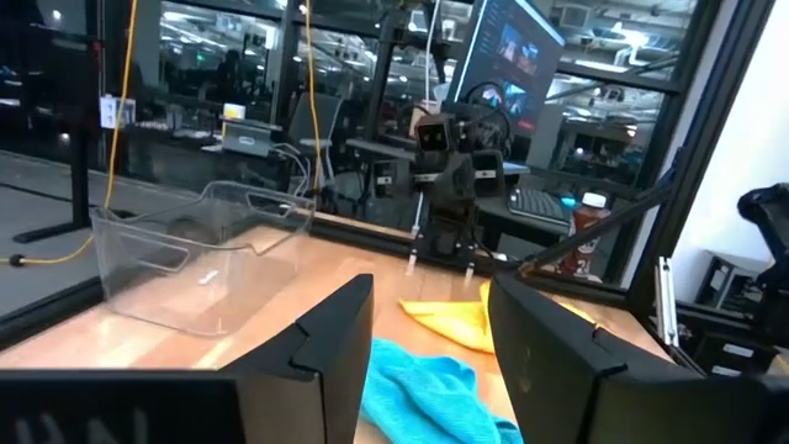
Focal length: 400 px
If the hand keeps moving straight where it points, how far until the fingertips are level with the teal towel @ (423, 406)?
Looks like 17.3 centimetres.
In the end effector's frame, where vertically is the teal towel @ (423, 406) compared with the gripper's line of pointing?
Looks like 20.8 centimetres down.
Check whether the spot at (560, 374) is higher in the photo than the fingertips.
No.
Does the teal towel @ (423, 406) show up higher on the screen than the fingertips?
No.
